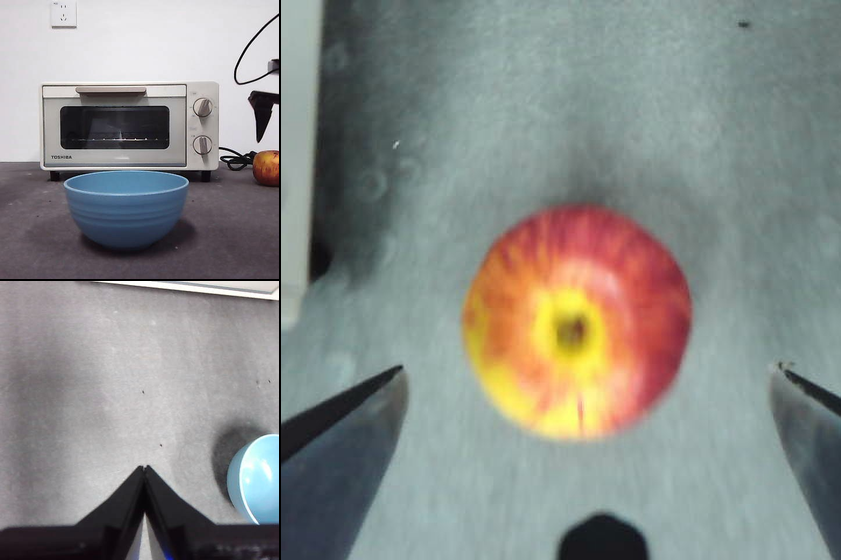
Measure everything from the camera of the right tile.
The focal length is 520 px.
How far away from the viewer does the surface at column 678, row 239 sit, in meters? 0.219 m.
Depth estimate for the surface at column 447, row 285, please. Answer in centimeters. 23.6 cm.
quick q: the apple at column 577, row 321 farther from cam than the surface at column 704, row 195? No.
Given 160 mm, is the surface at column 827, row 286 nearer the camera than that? No.
